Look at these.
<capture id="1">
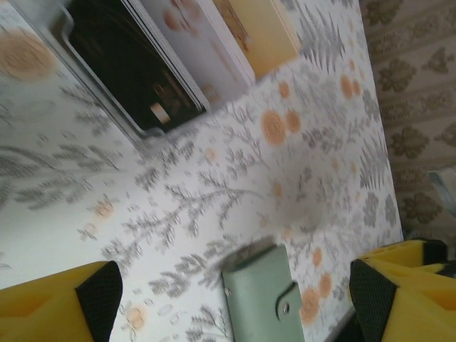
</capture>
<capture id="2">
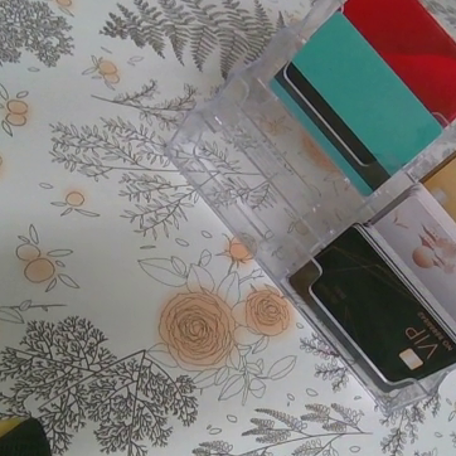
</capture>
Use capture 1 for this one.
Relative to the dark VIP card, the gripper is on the right.
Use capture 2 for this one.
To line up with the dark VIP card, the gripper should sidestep right.
